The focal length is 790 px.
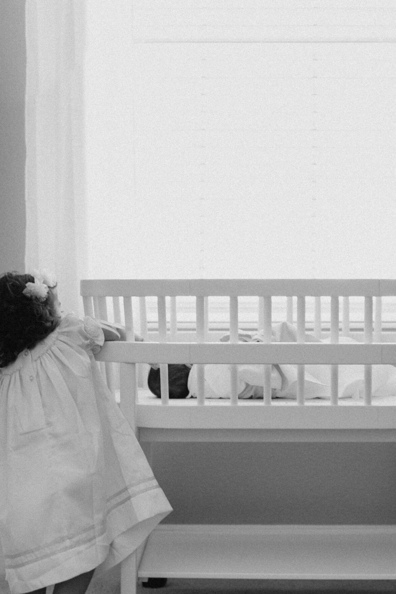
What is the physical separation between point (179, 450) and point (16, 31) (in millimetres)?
1140

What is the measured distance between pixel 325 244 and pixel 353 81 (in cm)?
44

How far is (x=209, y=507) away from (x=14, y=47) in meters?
1.26

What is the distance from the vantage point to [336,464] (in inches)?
78.7

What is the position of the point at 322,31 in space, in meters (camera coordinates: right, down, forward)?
(0.32, -0.69, 2.05)

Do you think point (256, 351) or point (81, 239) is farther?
point (81, 239)

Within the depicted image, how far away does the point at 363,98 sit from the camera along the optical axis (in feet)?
6.79

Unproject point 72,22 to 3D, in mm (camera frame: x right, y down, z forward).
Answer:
(-298, -651, 1886)

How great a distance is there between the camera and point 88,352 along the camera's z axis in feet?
4.87

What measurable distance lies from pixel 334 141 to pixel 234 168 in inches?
10.7

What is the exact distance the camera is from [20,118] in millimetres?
2029

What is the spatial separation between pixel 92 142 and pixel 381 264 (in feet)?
2.62

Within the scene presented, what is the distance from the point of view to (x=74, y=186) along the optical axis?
187 centimetres

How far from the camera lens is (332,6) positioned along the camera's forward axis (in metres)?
2.04

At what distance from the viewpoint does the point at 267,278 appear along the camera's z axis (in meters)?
1.44

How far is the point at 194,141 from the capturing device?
2.08m

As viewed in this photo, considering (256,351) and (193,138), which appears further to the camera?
(193,138)

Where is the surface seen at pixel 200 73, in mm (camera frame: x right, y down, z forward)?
(7, -588, 2087)

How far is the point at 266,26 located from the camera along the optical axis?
2.06m

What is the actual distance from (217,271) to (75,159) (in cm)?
47

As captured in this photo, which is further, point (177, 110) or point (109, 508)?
point (177, 110)
